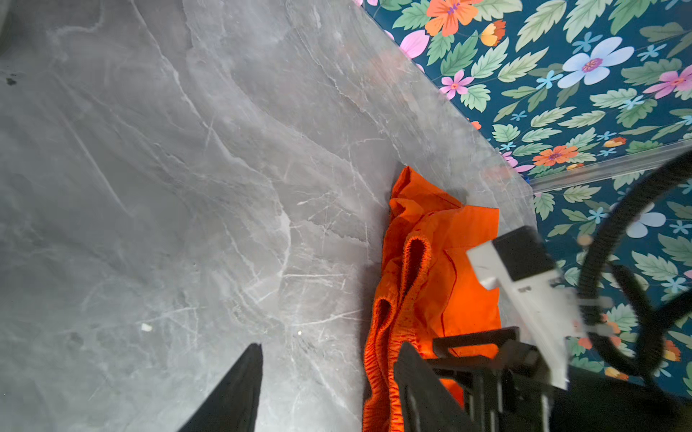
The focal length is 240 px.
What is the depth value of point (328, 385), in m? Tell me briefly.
Seen from the camera, point (328, 385) lies at a depth of 0.213 metres.
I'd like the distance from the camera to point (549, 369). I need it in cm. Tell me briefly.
Seen from the camera, point (549, 369) lies at a depth of 14.9 centimetres.
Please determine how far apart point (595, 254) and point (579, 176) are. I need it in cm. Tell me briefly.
The segment joining point (595, 254) and point (579, 176) has a length of 73.7 centimetres.
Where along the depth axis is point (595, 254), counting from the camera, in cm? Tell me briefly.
Point (595, 254) lies at roughly 14.1 centimetres from the camera.
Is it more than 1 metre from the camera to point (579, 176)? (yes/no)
No
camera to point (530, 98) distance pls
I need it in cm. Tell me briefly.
Point (530, 98) is at a depth of 48.2 centimetres.
